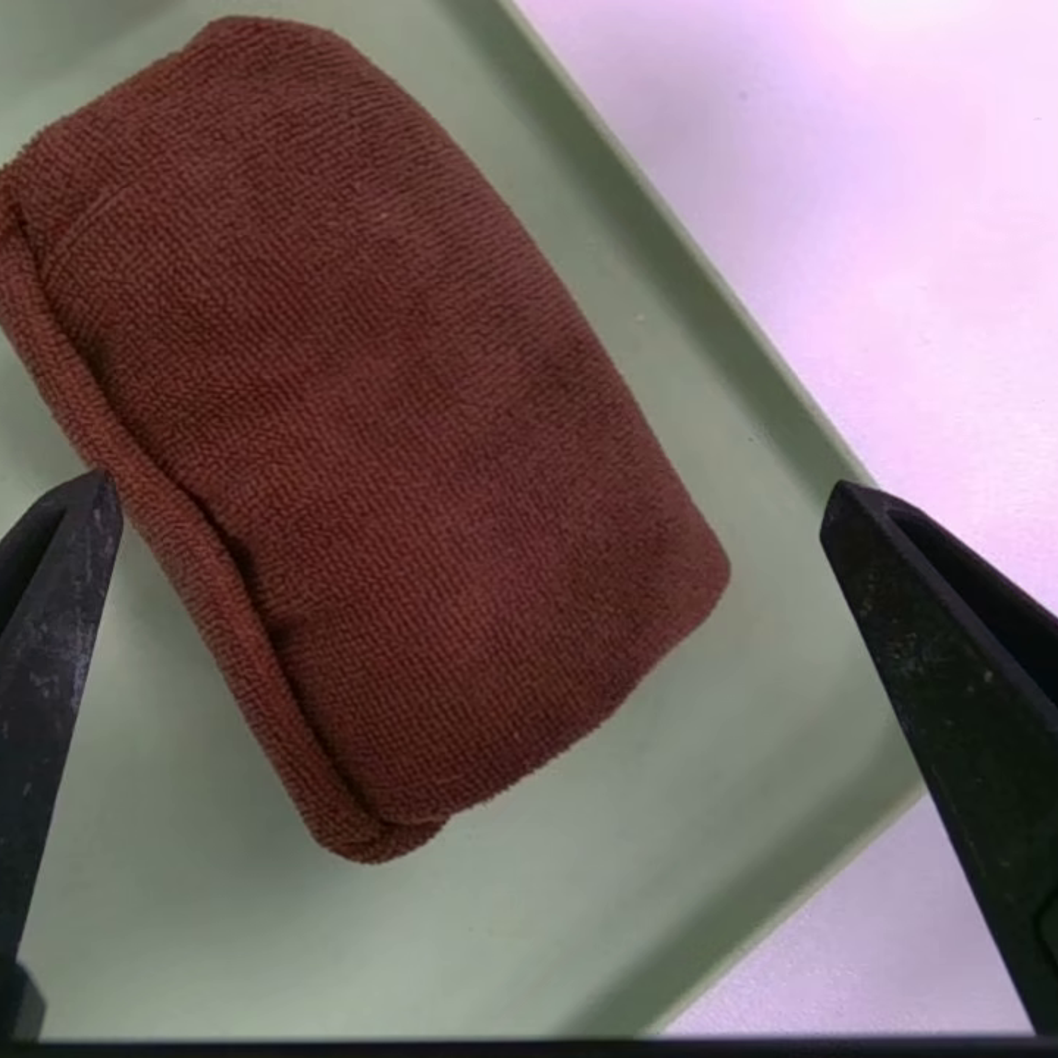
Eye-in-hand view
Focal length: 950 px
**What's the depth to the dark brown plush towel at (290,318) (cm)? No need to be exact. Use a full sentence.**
The distance between the lens and the dark brown plush towel at (290,318) is 13 centimetres.

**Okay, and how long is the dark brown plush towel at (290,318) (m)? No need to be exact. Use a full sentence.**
Measured along its longest side, the dark brown plush towel at (290,318) is about 0.12 metres.

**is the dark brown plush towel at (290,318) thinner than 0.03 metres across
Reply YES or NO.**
NO.

